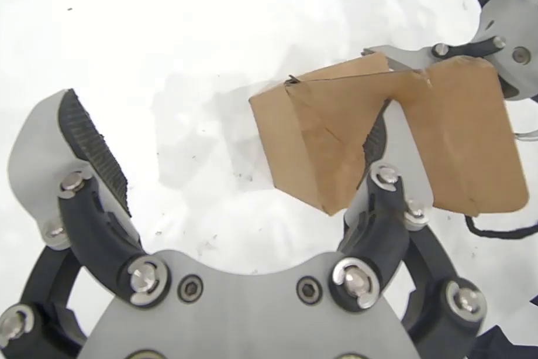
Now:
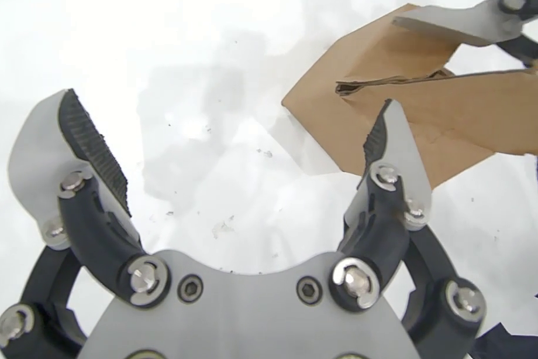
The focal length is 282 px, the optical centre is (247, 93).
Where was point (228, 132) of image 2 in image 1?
[211, 158]
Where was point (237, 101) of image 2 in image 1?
[220, 129]
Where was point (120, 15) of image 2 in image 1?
[115, 56]
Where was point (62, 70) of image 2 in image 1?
hidden
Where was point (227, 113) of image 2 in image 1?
[211, 140]
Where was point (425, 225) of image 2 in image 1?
on the gripper
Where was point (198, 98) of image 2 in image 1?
[184, 127]
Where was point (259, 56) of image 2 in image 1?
[239, 88]
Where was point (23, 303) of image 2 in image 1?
on the gripper
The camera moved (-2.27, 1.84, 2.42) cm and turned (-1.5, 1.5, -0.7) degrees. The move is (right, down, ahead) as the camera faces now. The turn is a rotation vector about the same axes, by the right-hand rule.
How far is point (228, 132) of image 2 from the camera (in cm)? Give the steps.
In image 1: (211, 158)
Lens distortion: small
With the camera's turn undone = (211, 158) rotated by (1.5, -1.5, 0.7) degrees = (203, 150)
Parallax in x = 203 - 228 = -25 px
Pixels from centre = 203 - 247 = -44 px
Depth = (focal length · move right - pixels from centre · move ahead) / parallax = (282 · (-2.27) - (-44) · 2.42) / (-25) = (-640.14 - (-106.48)) / (-25) = -533.66 / (-25) = 21.3 cm
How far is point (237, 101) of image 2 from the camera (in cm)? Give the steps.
In image 1: (220, 129)
Lens distortion: small
With the camera's turn undone = (220, 129) rotated by (1.5, -1.5, 0.7) degrees = (212, 121)
Parallax in x = 212 - 237 = -25 px
Pixels from centre = 212 - 247 = -35 px
Depth = (focal length · move right - pixels from centre · move ahead) / parallax = (282 · (-2.27) - (-35) · 2.42) / (-25) = (-640.14 - (-84.7)) / (-25) = -555.44 / (-25) = 22.2 cm
